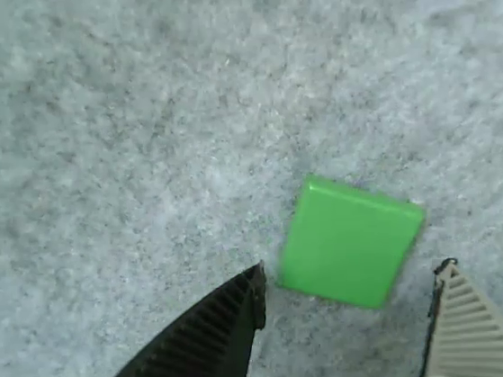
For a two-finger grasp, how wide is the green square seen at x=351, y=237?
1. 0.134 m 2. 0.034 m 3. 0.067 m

2

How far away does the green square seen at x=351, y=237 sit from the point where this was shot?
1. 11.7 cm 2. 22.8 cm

1

